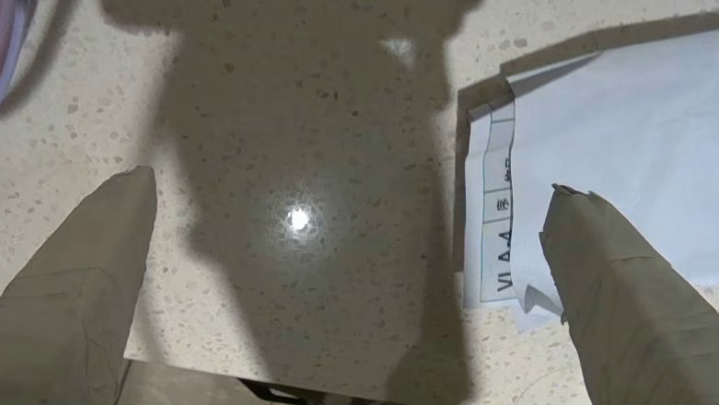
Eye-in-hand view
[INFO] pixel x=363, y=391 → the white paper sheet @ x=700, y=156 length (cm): 18.0
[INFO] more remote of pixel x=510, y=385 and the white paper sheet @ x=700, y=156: pixel x=510, y=385
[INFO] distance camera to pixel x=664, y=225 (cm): 24.3
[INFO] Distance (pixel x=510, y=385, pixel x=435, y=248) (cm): 9.7
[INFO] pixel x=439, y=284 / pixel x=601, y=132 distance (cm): 9.2
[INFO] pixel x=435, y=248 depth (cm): 25.7
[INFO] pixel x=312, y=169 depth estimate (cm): 23.3
